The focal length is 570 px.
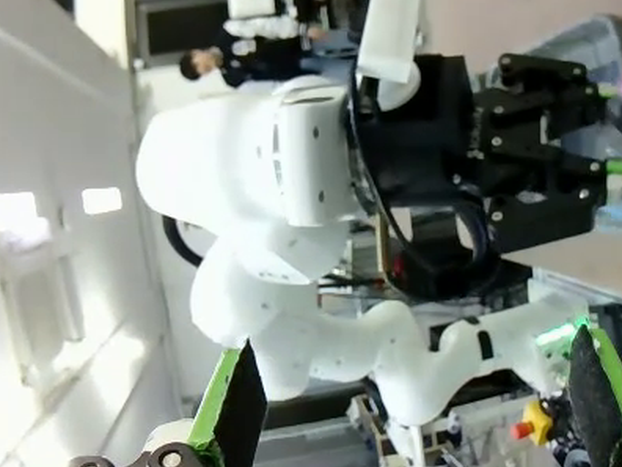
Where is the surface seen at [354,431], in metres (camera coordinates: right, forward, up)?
(0.398, 5.574, -1.990)

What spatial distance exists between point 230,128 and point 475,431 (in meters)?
3.13

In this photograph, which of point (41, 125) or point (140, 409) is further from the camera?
point (140, 409)

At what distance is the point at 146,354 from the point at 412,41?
210.00 inches

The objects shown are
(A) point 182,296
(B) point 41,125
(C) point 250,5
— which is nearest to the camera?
(B) point 41,125

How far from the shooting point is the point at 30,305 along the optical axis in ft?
9.47

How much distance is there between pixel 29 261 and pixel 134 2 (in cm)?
448.1

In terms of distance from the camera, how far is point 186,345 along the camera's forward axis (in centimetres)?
643.1

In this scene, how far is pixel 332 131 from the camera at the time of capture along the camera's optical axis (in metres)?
0.30

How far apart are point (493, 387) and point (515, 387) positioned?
12.5 cm

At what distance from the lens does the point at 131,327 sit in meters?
4.85

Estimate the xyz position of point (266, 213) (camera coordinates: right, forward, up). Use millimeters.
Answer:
(-28, 361, 13)

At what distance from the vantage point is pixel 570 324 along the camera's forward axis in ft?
3.32

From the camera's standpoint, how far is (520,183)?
308mm

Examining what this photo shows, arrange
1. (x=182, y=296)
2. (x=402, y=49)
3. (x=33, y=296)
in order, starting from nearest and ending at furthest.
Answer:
(x=402, y=49) < (x=33, y=296) < (x=182, y=296)

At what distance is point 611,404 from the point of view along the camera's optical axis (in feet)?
0.35

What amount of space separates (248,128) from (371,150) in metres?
0.08

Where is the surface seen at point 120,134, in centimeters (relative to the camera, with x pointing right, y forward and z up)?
(-196.9, 564.9, 98.2)

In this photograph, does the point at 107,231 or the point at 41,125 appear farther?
the point at 107,231

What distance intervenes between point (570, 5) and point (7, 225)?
287.4 centimetres

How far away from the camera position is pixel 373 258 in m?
2.52

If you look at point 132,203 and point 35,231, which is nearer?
point 35,231

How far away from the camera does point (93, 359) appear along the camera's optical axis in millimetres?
3705
